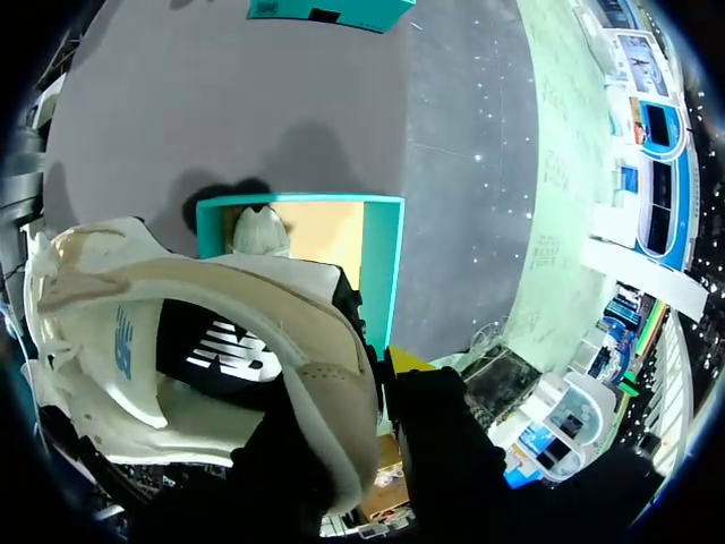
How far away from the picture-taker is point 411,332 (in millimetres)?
1724

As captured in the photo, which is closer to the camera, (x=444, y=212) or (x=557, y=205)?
(x=444, y=212)

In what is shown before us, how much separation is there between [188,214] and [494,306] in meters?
2.35

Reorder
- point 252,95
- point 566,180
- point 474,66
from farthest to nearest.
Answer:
point 566,180, point 474,66, point 252,95

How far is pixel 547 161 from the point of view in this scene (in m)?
1.83

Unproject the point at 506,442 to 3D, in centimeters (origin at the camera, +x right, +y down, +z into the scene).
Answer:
(317.2, 413.9, 358.1)

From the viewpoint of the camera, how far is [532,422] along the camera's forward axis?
10.450ft

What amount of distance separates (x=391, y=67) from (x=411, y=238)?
1.14m

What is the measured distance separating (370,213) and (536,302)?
2905mm

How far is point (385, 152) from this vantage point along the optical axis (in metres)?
0.47

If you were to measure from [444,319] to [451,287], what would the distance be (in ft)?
0.91

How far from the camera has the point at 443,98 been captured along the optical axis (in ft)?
4.12

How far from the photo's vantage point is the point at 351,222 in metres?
0.48

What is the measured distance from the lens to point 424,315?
171.6 cm

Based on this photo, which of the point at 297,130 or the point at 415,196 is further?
the point at 415,196

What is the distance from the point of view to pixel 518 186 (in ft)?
5.61

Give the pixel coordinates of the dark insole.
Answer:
[215, 351]

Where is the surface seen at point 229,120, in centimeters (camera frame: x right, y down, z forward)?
(-25.3, -25.6, 33.2)
